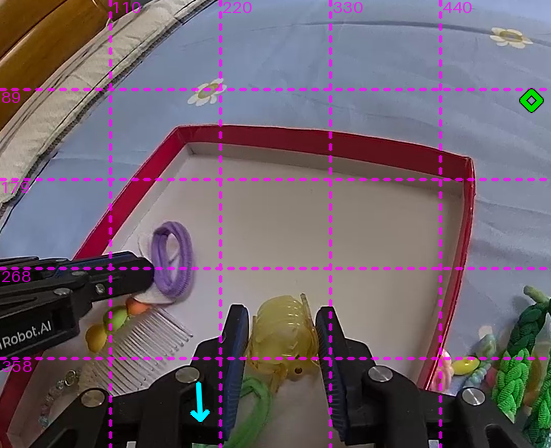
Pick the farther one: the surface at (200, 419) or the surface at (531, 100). surface at (531, 100)
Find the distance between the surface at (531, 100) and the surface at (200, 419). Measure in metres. 0.268
